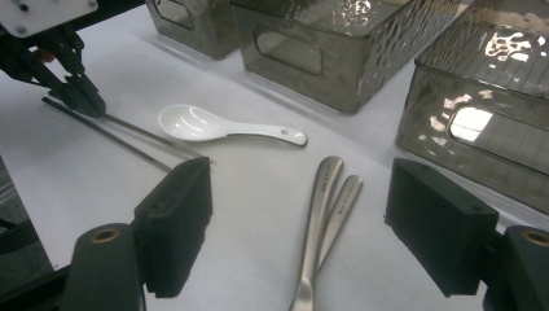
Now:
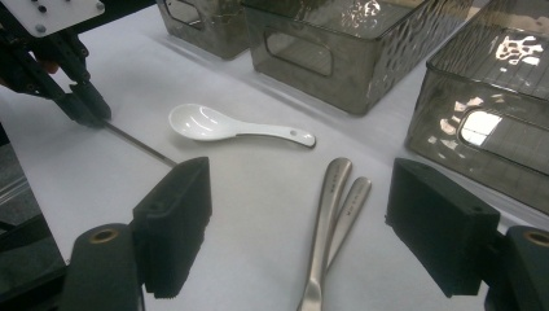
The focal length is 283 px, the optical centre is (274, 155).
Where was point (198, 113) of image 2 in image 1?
[188, 113]
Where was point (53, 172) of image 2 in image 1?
[41, 176]
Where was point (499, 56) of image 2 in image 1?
[488, 52]
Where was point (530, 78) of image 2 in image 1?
[518, 74]
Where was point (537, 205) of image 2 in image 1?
[526, 200]
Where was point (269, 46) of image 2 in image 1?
[259, 45]
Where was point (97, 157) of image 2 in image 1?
[86, 160]
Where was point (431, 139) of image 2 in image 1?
[422, 136]
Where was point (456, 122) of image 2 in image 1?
[445, 119]
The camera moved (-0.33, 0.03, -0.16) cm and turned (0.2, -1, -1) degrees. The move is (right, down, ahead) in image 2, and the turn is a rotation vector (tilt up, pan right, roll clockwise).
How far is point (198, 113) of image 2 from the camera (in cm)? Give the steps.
Match in image 1: (188, 113)
Lens distortion: small
Without the rotation = (188, 113) rotated by (-0.2, 1, 1) degrees = (194, 113)
Parallax in x = 194 - 198 = -4 px, too small to triangulate
Estimated depth ≈ 27.3 cm
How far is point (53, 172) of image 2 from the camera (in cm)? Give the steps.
Match in image 1: (41, 176)
Lens distortion: small
Without the rotation = (41, 176) rotated by (-0.2, 1, 1) degrees = (49, 173)
Parallax in x = 49 - 53 = -4 px, too small to triangulate
Estimated depth ≈ 25.8 cm
